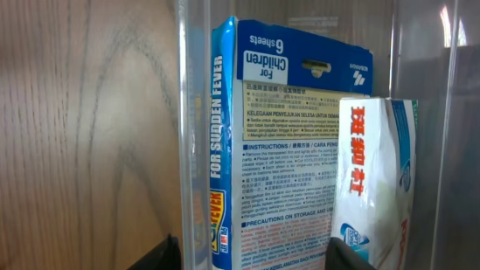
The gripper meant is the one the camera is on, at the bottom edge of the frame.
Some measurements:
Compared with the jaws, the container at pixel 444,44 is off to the right.
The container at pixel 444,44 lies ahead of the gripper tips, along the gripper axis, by 14.3 cm.
